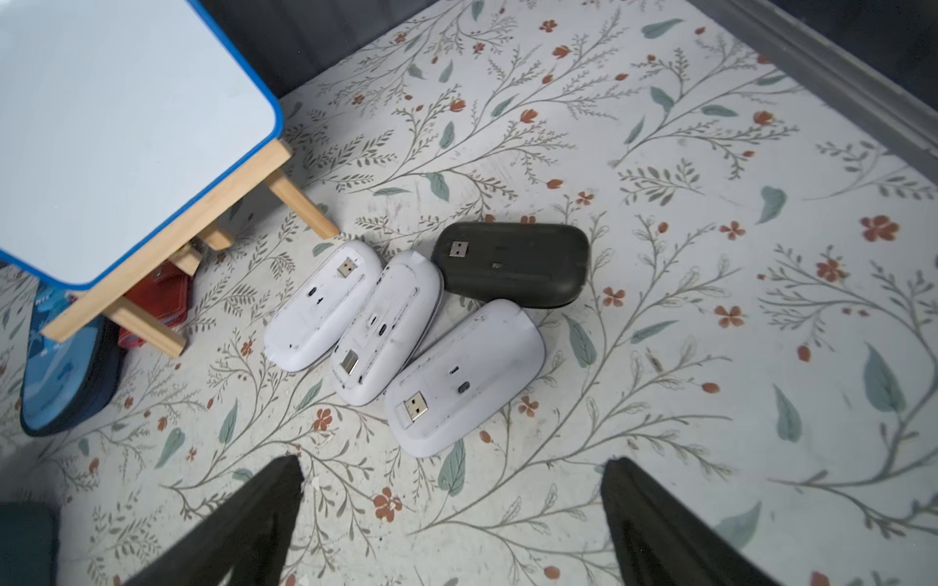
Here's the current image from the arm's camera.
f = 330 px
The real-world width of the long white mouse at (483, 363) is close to 2.2 in.
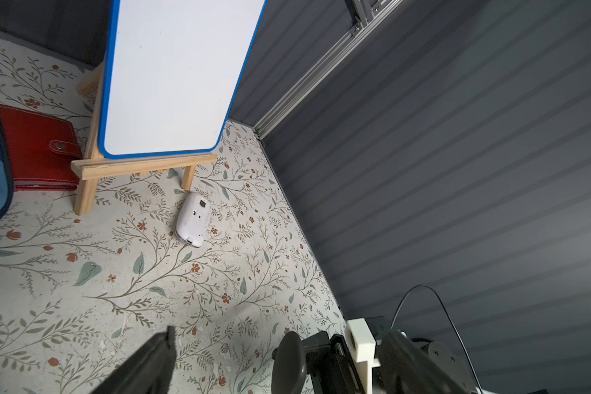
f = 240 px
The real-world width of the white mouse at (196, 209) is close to 2.1 in.
